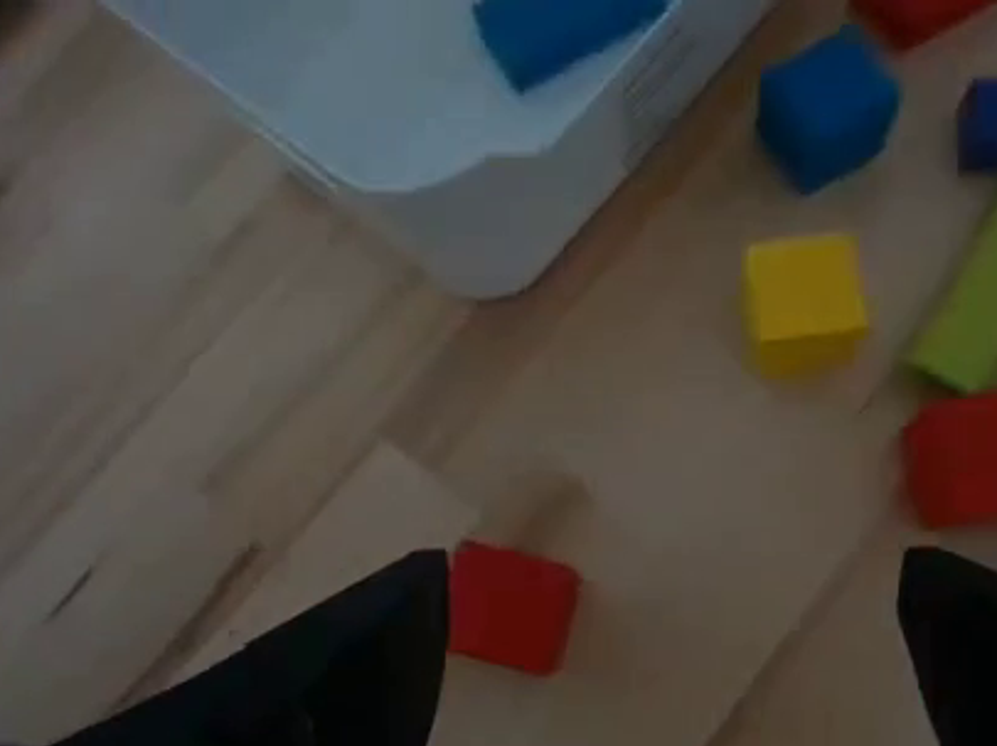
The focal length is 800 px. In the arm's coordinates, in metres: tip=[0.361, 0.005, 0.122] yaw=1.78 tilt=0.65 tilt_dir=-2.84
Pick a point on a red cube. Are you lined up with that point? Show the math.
Red cube: pixel (513, 606)
Spot straight below the gripper: (677, 643)
Error right in the image ≈ -0.042 m
Error up in the image ≈ 0.007 m
Image right, in the arm's axes = (cos(yaw), sin(yaw)) = (cos(1.78), sin(1.78)) = (-0.208, 0.978)
Image up, in the arm's axes = (-sin(yaw), cos(yaw)) = (-0.978, -0.208)
Move = error right × image right + error up × image up = -0.042 × (-0.208, 0.978) + 0.007 × (-0.978, -0.208) = (0.002, -0.043) m
Goal = tip + move = (0.361, 0.005) + (0.002, -0.043) = (0.363, -0.038) m
Distance to move = √(0.002² + (-0.043)²) = 0.043 m
Lined up (within 0.02 m)? 0.043 ≥ 0.02, so no
